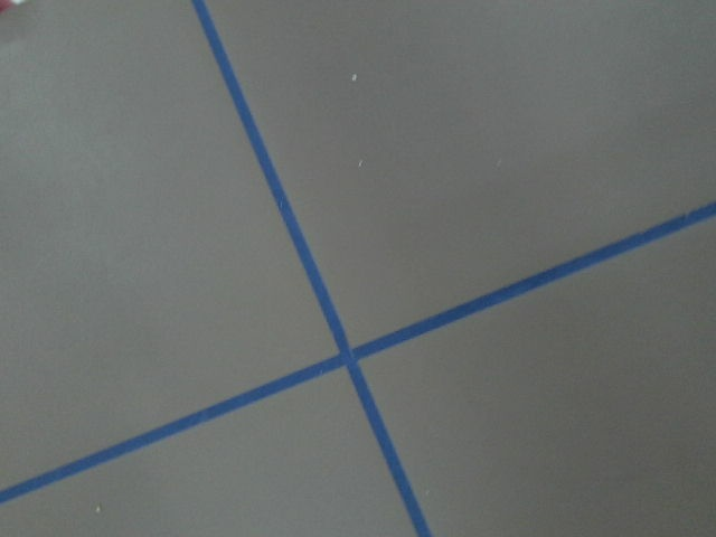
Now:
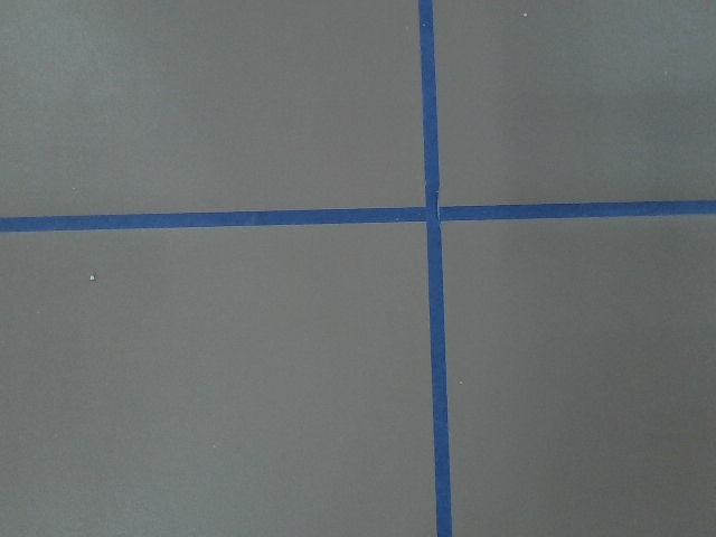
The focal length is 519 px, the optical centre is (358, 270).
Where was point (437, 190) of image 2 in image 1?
[345, 335]
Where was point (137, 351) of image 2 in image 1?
out of view
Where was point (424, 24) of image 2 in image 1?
[283, 200]
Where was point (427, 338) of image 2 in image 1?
[384, 465]
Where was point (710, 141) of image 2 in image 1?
[564, 202]
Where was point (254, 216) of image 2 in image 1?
[205, 413]
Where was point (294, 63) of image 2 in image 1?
[191, 274]
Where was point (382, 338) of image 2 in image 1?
[345, 479]
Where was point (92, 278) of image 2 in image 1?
[98, 510]
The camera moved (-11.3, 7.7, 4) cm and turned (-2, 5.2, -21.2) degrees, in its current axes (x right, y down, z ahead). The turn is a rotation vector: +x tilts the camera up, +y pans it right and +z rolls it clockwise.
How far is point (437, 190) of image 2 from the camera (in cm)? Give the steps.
Match in image 1: (345, 335)
Lens distortion: small
Without the rotation = (345, 335) rotated by (2, -5.2, 21.2) degrees = (279, 300)
Disparity in x = 279 − 437 = -158 px
Pixels from centre = 279 − 358 = -79 px
Depth = (focal length × move right − pixels from centre × move ahead) ÷ disparity = (519 × (-11.3) − (-79) × 4) ÷ (-158) = (-5864.7 − (-316)) ÷ (-158) = -5548.7 ÷ (-158) = 35.1 cm
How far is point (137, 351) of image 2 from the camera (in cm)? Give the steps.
Match in image 1: out of view, so can't triangulate
Estimated depth ≈ 34.9 cm
